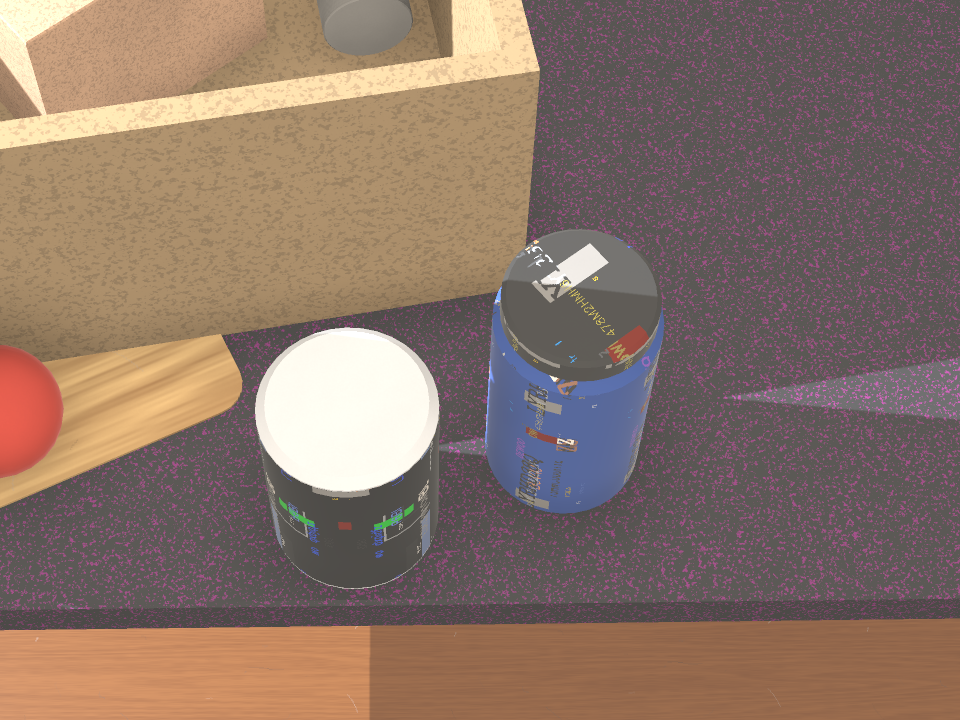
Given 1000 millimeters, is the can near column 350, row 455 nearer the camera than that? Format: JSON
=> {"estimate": true}
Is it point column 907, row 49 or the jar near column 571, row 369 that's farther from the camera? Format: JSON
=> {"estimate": "point column 907, row 49"}
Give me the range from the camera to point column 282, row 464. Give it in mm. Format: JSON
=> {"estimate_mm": 750}
